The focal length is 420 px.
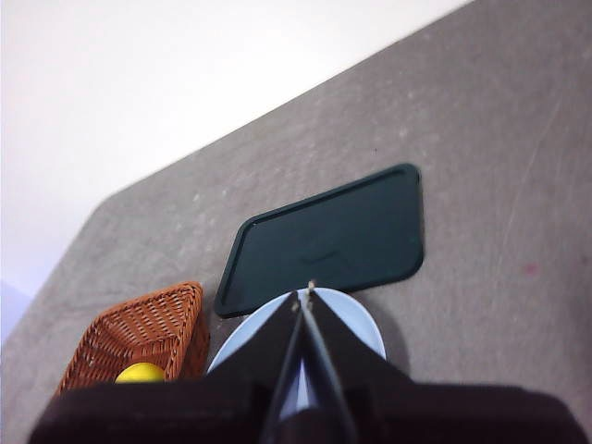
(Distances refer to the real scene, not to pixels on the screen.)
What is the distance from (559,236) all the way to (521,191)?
0.06 meters

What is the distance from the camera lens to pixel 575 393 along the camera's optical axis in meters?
0.27

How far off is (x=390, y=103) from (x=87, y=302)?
62.8cm

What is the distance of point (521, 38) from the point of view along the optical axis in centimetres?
54.1

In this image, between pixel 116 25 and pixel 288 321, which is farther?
pixel 116 25

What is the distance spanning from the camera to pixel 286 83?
0.82m

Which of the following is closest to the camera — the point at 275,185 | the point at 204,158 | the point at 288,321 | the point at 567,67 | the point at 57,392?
the point at 288,321

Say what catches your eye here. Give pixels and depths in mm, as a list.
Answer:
- plate [356,319]: 371 mm
- bright yellow lemon [141,372]: 444 mm
- basket [140,328]: 547 mm

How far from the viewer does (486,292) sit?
345 millimetres

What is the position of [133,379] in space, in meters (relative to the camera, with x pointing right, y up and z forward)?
(-0.176, -0.165, 0.435)

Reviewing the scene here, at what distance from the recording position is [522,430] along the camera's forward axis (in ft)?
0.17

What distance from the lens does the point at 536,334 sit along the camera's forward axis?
0.30m

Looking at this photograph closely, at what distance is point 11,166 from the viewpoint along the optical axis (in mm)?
1059

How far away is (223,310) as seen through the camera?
510mm

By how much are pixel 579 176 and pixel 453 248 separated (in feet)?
0.40

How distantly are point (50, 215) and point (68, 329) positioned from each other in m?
0.52

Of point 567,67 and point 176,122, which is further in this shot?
point 176,122

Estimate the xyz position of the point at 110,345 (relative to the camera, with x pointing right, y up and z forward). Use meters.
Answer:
(-0.253, -0.164, 0.550)
